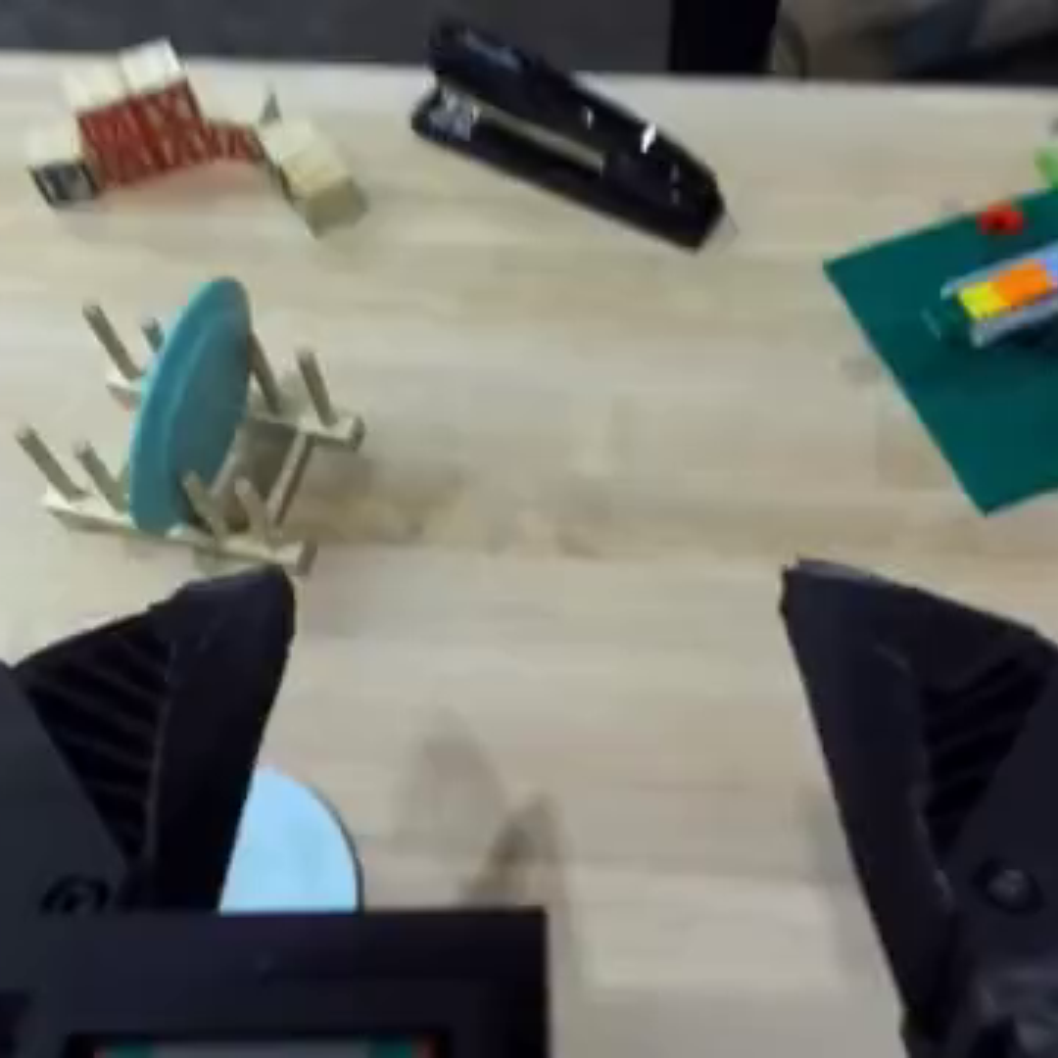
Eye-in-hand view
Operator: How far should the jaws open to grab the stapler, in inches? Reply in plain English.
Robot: Roughly 2.2 inches.
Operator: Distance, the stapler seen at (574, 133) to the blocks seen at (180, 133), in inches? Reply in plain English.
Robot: Just about 8.5 inches.
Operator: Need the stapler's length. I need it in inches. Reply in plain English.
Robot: It comes to about 6.6 inches.
